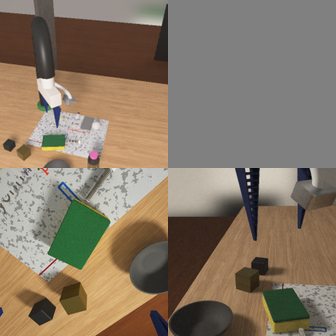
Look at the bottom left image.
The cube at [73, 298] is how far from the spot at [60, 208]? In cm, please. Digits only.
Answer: 16.7
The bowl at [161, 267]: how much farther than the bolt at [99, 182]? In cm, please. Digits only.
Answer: 6.2
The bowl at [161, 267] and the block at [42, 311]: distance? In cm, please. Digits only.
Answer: 25.9
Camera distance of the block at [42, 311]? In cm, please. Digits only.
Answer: 28.0
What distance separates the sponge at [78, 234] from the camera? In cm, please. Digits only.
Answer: 21.2
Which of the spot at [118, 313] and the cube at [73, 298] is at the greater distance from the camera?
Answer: spot at [118, 313]
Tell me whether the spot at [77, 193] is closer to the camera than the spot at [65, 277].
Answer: yes
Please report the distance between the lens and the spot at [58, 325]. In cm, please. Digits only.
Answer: 34.8
